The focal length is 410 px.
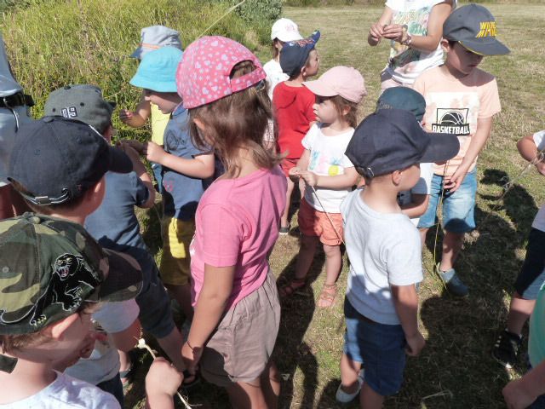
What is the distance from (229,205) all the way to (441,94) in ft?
6.50

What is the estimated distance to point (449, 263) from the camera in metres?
3.32

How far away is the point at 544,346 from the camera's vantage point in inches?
56.7

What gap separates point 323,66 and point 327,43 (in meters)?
3.48

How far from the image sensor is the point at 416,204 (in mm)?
2420

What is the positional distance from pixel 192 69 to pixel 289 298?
2230 millimetres

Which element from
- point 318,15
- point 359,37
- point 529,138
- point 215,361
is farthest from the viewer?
point 318,15

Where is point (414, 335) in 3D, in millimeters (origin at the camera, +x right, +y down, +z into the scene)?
(649, 598, 1868)

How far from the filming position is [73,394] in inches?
43.0

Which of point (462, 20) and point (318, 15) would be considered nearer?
point (462, 20)

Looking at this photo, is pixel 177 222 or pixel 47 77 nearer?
pixel 177 222

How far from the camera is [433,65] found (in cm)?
327

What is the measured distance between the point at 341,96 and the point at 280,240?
1837 mm

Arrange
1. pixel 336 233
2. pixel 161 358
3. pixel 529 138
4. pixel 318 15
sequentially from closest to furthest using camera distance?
pixel 161 358
pixel 529 138
pixel 336 233
pixel 318 15

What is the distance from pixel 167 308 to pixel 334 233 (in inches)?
49.8

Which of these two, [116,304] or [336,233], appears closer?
[116,304]

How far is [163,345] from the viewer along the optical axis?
8.04 feet

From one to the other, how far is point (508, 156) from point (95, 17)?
6836 millimetres

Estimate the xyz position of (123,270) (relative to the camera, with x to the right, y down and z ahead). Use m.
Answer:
(-0.50, 0.22, 1.38)

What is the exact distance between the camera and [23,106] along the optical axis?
7.63 ft

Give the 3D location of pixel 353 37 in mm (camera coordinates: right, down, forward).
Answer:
(2933, -6035, 14727)

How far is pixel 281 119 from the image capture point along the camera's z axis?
358 centimetres

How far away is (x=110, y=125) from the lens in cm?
217
